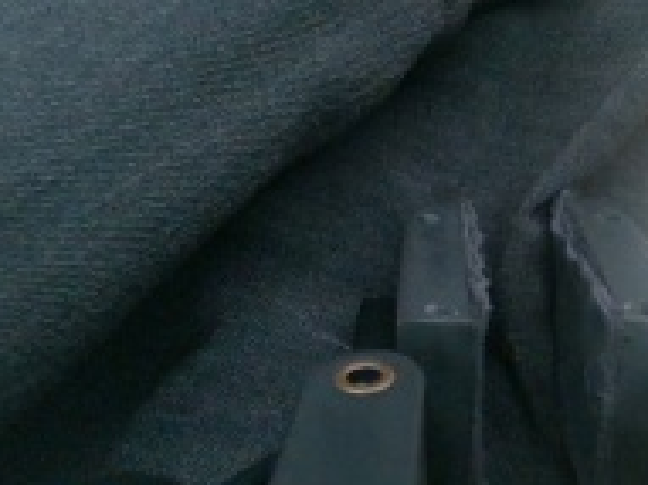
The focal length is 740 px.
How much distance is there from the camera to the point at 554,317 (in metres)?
0.088

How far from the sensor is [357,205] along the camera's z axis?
0.099m

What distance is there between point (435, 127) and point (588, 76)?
0.022 metres

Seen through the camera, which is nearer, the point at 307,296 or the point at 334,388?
the point at 334,388

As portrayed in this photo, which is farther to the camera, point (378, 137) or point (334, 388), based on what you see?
point (378, 137)

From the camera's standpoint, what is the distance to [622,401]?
0.069 meters

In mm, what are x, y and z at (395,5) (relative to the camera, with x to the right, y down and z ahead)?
(9, -29, 88)

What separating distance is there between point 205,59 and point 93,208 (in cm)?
2.0

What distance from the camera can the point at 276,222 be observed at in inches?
3.99

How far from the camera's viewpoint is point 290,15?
84 millimetres

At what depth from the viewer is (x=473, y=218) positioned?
3.66 inches

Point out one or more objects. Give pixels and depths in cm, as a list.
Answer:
- garment (517,303): 8.9 cm
- cloth (72,66): 8.3 cm

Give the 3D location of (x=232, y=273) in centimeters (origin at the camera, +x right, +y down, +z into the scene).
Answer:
(-1.2, 0.4, 10.1)

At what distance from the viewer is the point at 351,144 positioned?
102 mm

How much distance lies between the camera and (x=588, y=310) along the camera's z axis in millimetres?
75
